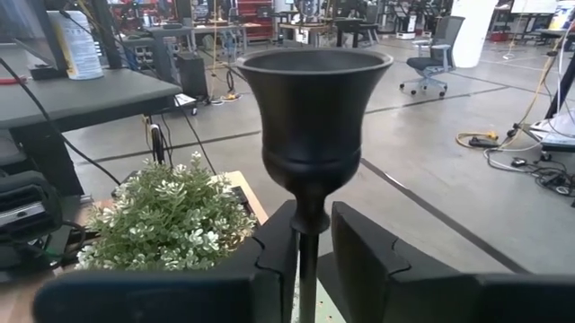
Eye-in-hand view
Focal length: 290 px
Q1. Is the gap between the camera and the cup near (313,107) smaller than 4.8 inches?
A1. Yes.

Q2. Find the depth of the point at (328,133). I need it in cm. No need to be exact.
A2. 8 centimetres.

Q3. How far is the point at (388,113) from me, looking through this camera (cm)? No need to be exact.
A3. 349 centimetres.

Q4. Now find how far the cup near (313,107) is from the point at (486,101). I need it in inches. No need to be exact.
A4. 183 inches.

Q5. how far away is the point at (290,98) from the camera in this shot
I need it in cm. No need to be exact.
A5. 7 centimetres.

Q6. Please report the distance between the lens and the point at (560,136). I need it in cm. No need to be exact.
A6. 240 centimetres.

